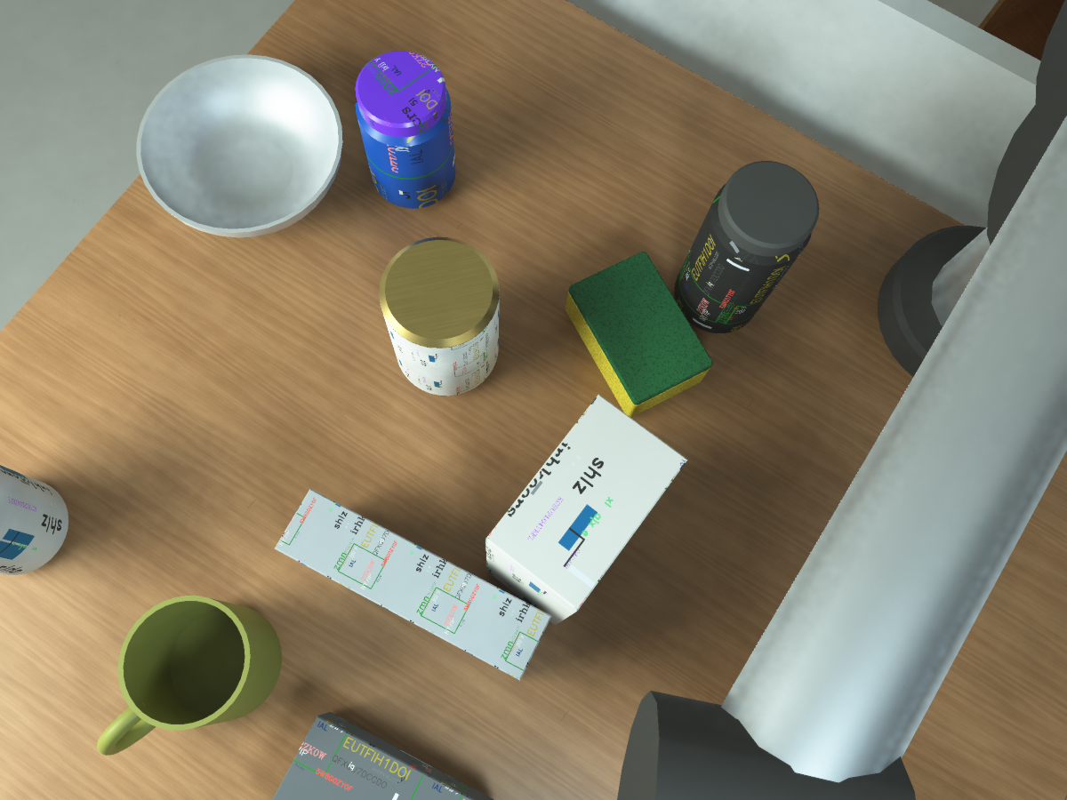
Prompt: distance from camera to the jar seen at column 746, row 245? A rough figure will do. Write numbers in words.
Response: fifty-four centimetres

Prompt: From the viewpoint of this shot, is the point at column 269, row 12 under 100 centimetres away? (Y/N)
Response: N

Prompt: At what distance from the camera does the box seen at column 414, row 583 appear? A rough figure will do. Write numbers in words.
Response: fifty-three centimetres

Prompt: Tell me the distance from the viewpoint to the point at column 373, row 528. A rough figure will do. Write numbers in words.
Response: fifty-three centimetres

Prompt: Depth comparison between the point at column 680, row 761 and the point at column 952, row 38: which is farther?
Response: the point at column 952, row 38

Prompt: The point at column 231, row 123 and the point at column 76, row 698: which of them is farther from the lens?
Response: the point at column 231, row 123

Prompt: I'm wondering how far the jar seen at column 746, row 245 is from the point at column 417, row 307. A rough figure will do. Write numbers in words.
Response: twenty centimetres

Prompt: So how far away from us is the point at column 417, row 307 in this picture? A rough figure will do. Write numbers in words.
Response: fifty-five centimetres

